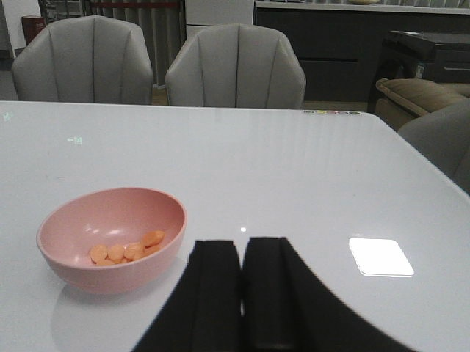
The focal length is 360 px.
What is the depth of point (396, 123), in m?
1.477
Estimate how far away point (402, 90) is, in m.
1.496
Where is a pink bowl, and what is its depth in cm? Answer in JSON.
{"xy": [110, 216], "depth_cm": 40.0}
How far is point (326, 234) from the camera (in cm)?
44.1
